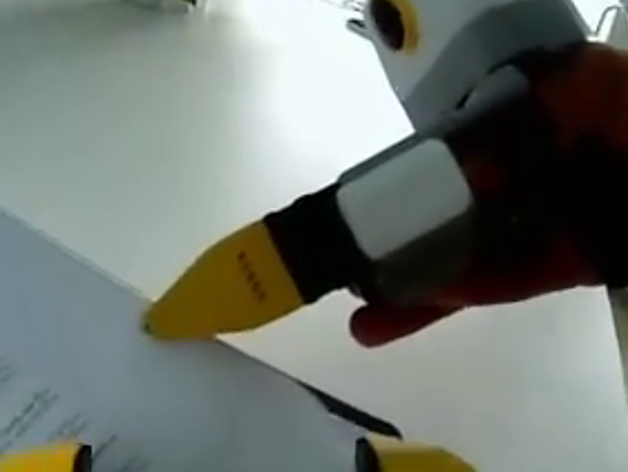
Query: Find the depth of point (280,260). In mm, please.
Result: That's 125 millimeters.
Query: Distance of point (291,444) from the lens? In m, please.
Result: About 0.143 meters from the camera.
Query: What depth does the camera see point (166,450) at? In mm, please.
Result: Maybe 127 millimeters.
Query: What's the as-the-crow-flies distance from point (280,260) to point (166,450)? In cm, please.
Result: Close to 6.8 centimeters.
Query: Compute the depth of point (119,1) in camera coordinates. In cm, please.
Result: It's roughly 61.7 centimeters from the lens.
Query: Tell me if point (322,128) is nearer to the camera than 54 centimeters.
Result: Yes.
